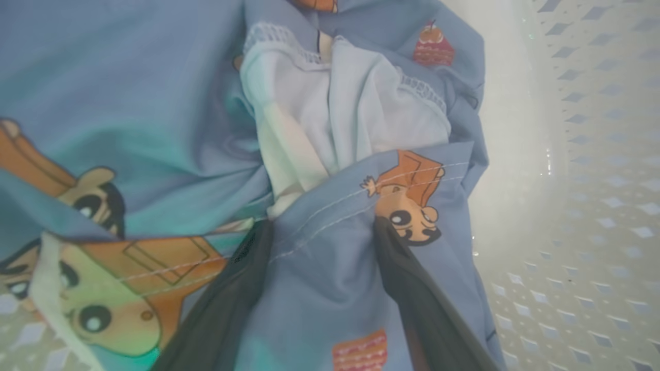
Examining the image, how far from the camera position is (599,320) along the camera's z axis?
108 millimetres

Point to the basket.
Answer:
[593,155]

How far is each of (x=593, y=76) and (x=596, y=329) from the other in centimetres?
11.5

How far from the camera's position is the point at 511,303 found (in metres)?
0.136

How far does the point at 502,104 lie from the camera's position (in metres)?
0.131

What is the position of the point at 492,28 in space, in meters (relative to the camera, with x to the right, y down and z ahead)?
(0.080, -0.074, 0.119)

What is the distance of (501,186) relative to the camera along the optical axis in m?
0.140

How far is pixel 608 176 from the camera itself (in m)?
0.114

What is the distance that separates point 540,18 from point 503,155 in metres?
0.067

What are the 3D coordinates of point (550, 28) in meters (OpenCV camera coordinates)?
(0.101, -0.069, 0.109)

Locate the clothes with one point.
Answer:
(129, 102)

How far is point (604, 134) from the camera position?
11.0 centimetres

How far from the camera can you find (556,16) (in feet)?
0.343

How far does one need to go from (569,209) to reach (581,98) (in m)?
0.058

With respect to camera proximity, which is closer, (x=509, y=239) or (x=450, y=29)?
(x=450, y=29)

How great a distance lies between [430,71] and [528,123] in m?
0.067

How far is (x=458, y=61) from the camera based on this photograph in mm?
112
